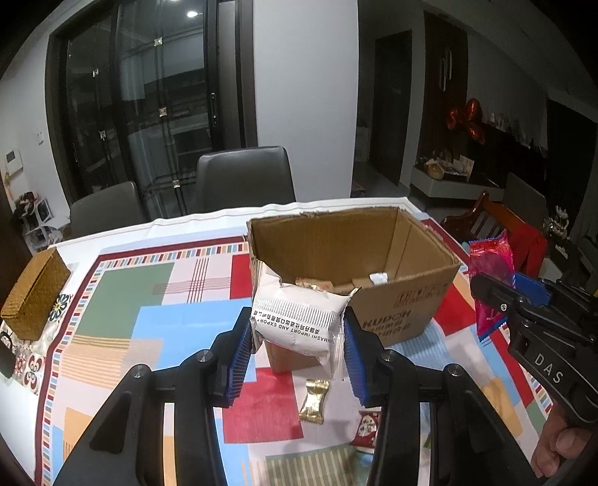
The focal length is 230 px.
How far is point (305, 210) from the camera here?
2.055ft

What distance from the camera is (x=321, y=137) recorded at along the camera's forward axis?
1.236 meters

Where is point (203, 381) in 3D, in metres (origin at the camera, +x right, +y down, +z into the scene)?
(-0.030, 0.041, 0.062)

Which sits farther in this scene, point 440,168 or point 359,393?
point 440,168

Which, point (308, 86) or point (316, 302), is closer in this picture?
point (316, 302)

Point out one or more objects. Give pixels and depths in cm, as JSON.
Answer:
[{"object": "white snack packet", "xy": [299, 321], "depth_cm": 10.0}]

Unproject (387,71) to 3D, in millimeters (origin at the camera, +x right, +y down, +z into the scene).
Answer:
(1242, -2486, 2216)

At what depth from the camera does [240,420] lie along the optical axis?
0.224 meters

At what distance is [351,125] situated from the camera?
1203mm

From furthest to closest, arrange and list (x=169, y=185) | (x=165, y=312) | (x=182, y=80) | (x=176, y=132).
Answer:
(x=169, y=185), (x=176, y=132), (x=182, y=80), (x=165, y=312)

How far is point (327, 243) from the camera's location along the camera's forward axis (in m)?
0.338

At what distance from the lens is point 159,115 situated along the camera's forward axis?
1.046 m

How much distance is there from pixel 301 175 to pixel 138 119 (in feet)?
3.809

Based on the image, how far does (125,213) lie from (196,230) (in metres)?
0.365

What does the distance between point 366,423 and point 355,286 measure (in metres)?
0.230

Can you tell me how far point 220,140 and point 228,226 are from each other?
0.955 m

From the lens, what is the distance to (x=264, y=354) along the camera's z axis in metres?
0.300

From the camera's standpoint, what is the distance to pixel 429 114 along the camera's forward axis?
180.9 cm
